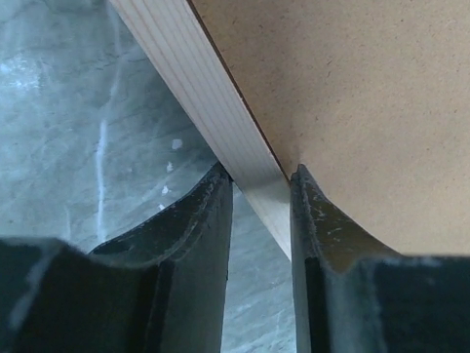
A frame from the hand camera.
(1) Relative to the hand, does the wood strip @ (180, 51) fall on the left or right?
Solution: Going by the photo, left.
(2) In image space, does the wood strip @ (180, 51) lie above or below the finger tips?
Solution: In the picture, the wood strip @ (180, 51) is above the finger tips.
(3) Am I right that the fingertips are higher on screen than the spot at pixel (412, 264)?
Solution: Yes.
